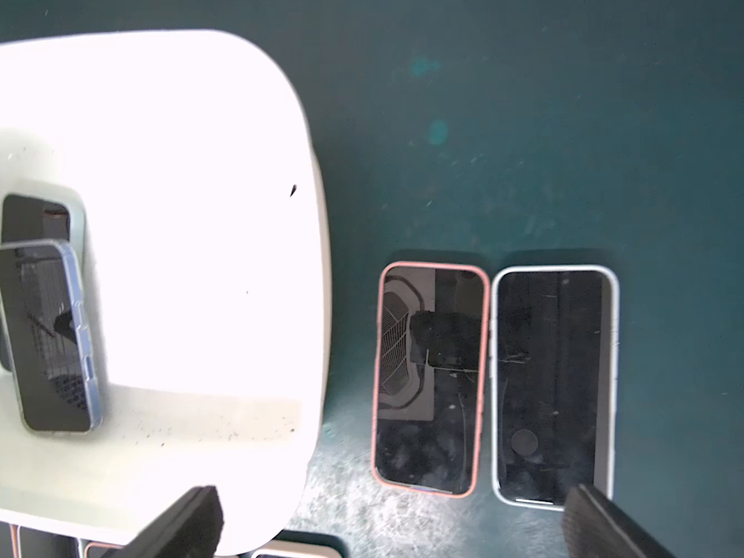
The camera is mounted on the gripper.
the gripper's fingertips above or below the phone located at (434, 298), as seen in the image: below
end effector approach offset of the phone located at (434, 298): 0.17 m
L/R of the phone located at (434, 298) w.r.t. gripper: right
